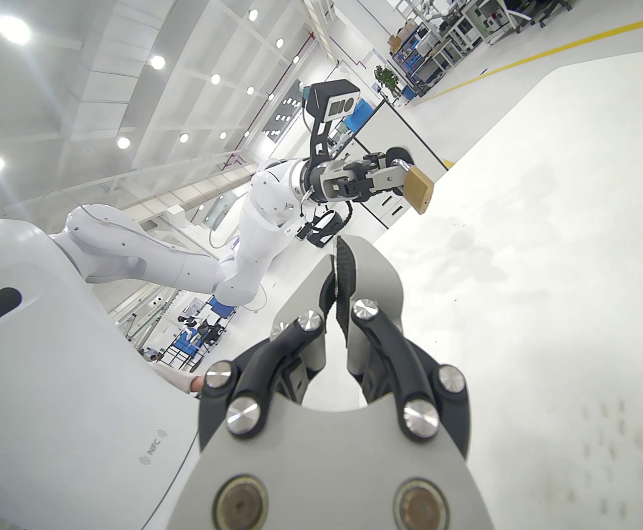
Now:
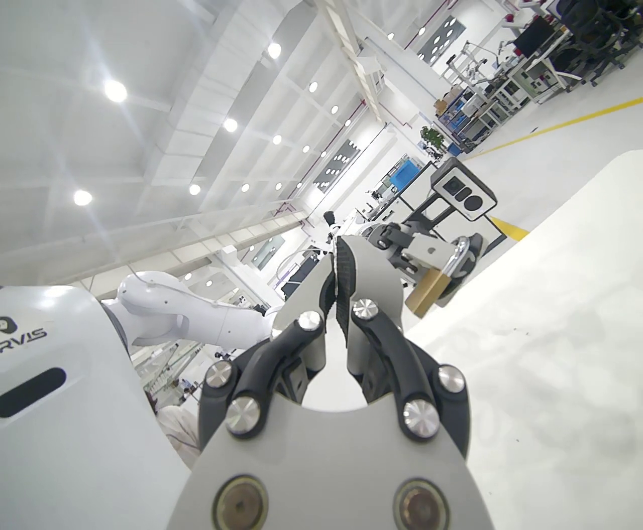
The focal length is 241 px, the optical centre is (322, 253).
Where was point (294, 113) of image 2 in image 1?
[232, 47]
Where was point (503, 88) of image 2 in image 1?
[457, 26]
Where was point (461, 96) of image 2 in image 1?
[415, 32]
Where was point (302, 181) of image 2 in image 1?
[250, 130]
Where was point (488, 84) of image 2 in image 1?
[442, 20]
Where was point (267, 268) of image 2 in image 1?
[222, 227]
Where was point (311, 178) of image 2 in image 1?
[260, 126]
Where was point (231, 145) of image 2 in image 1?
[161, 87]
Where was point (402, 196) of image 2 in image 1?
[357, 138]
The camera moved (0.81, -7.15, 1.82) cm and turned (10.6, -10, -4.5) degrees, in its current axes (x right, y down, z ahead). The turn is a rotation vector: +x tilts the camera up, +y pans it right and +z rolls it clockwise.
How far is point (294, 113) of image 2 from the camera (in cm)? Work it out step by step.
In image 1: (232, 47)
Lens distortion: too large to triangulate
Depth by eye ≈ 453.5 cm
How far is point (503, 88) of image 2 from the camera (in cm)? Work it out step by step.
In image 1: (457, 26)
Lens distortion: too large to triangulate
Depth by eye ≈ 433.4 cm
